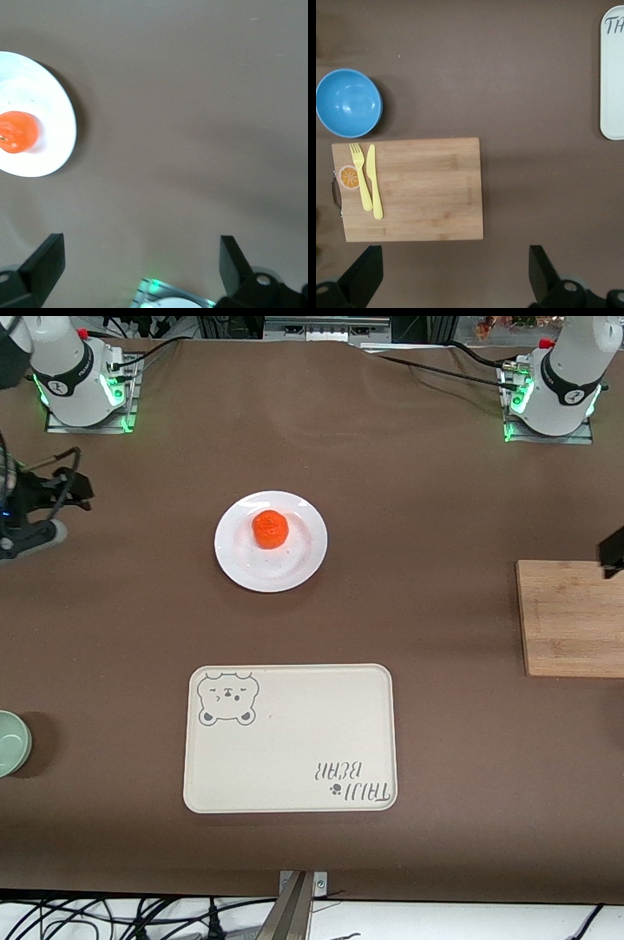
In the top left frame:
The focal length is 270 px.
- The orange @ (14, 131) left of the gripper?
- Yes.
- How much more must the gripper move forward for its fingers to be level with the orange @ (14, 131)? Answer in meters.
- 0.288 meters.
